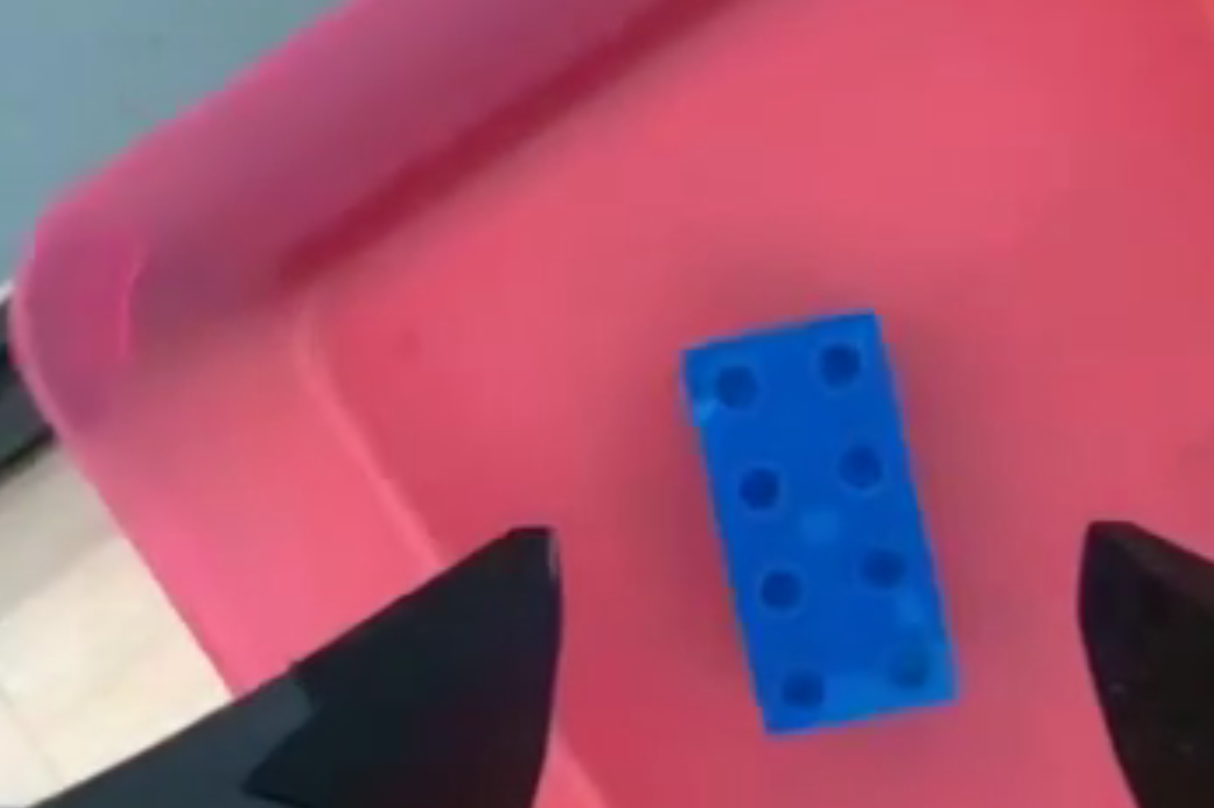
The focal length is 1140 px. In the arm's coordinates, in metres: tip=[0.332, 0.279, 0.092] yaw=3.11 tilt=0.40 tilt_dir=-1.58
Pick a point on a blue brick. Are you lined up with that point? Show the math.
Blue brick: pixel (820, 515)
Going straight down, the gripper lands at: (787, 542)
Gap right in the picture ≈ 0.005 m
Gap up in the picture ≈ 0.004 m
Picture right, in the arm's axes = (cos(yaw), sin(yaw)) = (cos(3.11), sin(3.11)) = (-1.000, 0.032)
Picture up, in the arm's axes = (-sin(yaw), cos(yaw)) = (-0.032, -1.000)
Move = gap right * picture right + gap up * picture up = 0.005 * (-1.000, 0.032) + 0.004 * (-0.032, -1.000) = (-0.005, -0.004) m
New position = tip + move = (0.332, 0.279) + (-0.005, -0.004) = (0.327, 0.275) m
Distance to move = sqrt((-0.005)^2 + (-0.004)^2) = 0.006 m
Lined up (within 0.02 m)? 0.006 < 0.02, so yes
